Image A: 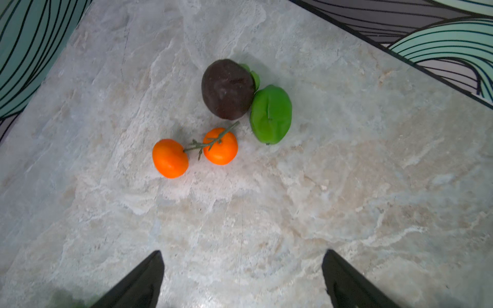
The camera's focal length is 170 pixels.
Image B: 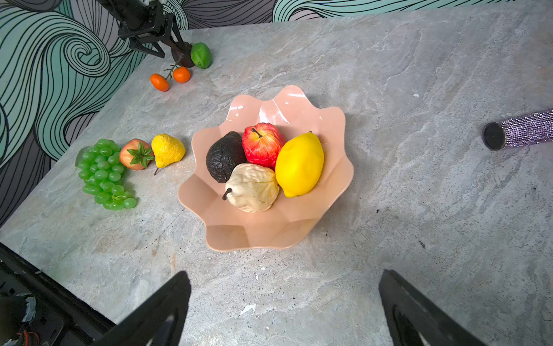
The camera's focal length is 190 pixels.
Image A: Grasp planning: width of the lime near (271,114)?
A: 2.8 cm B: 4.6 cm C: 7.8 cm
B

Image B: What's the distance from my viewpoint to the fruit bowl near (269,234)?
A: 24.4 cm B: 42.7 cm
A

